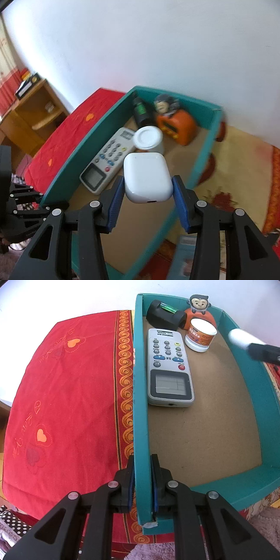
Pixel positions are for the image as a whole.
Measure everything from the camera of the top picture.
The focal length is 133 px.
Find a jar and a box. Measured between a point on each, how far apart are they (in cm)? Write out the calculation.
Jar: at (147, 137), depth ≈ 19.6 cm
Box: at (203, 155), depth ≈ 15.7 cm
Offset in the image plane ≈ 7.3 cm
Depth offset = 19.6 - 15.7 = 3.9 cm
Distance = √(offset in the image plane² + depth offset²) = √(7.3² + 3.9²) = 8.3 cm
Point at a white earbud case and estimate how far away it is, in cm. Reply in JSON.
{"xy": [147, 176], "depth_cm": 11.1}
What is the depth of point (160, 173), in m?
0.11
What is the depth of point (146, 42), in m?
0.19
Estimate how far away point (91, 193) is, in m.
0.21
